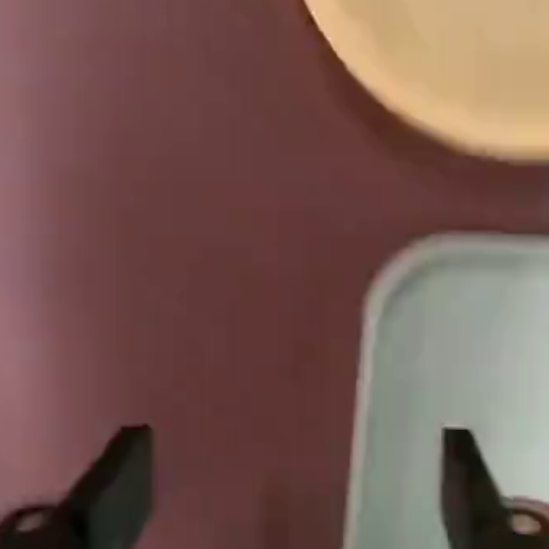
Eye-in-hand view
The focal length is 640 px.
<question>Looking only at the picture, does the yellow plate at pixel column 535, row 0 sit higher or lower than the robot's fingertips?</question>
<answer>higher</answer>
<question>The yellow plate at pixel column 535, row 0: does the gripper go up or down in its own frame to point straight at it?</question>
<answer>up</answer>
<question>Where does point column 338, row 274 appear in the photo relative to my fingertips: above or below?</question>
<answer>above</answer>
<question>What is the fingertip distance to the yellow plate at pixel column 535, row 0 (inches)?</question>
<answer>7.2 in</answer>
